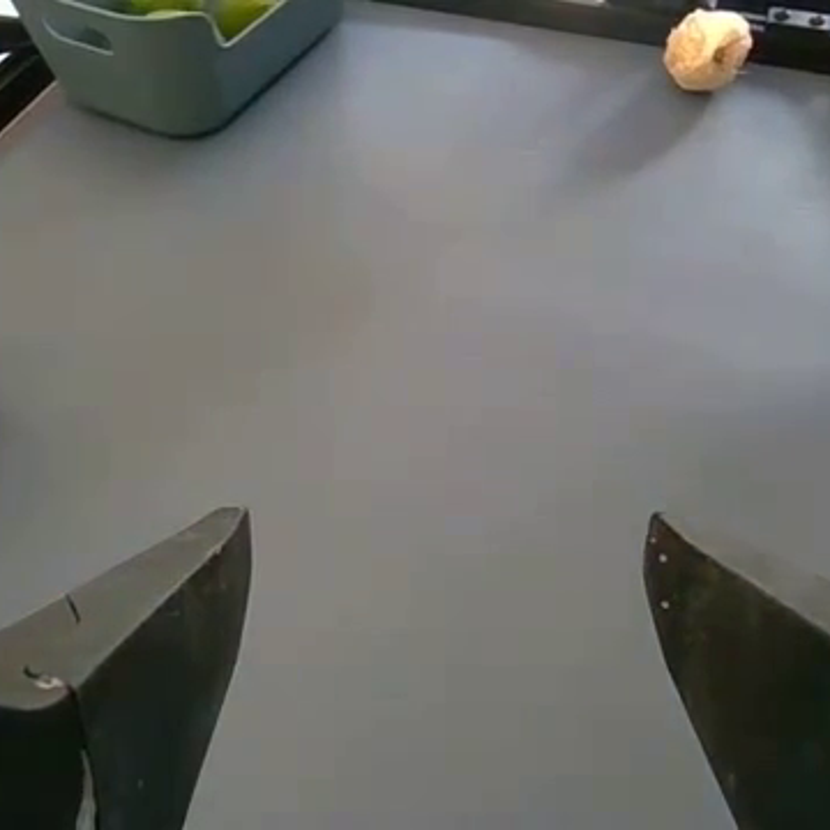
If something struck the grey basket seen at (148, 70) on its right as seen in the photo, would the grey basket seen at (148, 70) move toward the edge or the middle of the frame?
the edge
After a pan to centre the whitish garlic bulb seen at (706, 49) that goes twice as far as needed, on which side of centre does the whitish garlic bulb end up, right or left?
left
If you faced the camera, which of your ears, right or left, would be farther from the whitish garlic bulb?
right
